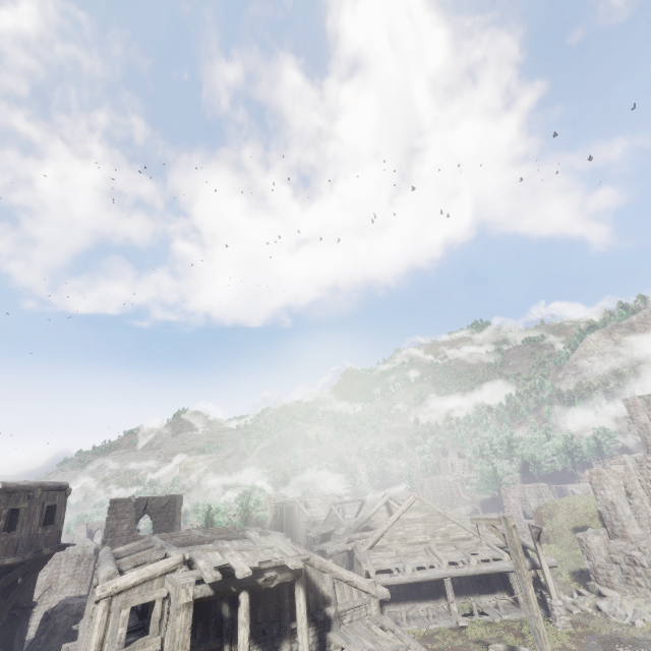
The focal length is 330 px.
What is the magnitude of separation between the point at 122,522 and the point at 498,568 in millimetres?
28613

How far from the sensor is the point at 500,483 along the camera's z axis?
61.6 meters

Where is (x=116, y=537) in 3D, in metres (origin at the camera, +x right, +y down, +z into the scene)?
(-17.14, 17.39, 26.69)

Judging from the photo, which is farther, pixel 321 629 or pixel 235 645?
pixel 321 629

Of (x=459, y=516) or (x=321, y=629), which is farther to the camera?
(x=459, y=516)

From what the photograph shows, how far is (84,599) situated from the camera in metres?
22.9

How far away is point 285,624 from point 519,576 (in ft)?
31.7

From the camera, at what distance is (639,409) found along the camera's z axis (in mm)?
34250

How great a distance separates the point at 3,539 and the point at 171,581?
1412 cm

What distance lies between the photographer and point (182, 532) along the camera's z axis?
18.8 metres

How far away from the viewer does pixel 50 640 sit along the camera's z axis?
63.3ft

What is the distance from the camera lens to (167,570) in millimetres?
10867

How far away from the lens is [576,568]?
79.8ft

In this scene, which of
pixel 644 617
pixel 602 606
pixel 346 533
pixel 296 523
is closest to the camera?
pixel 644 617

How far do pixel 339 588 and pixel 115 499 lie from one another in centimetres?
2232

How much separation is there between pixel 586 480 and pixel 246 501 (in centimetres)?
7480

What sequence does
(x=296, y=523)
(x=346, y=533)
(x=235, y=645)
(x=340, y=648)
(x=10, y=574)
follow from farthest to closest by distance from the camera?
1. (x=296, y=523)
2. (x=346, y=533)
3. (x=10, y=574)
4. (x=340, y=648)
5. (x=235, y=645)

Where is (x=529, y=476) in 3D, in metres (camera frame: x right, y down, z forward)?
(47.93, 35.50, 76.50)

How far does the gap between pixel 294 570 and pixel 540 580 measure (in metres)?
19.2

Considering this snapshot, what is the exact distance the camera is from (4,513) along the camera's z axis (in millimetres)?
14281

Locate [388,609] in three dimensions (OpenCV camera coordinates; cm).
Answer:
(389, 1769, 2025)

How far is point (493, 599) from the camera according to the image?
1920 centimetres

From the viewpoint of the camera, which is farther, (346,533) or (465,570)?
(346,533)
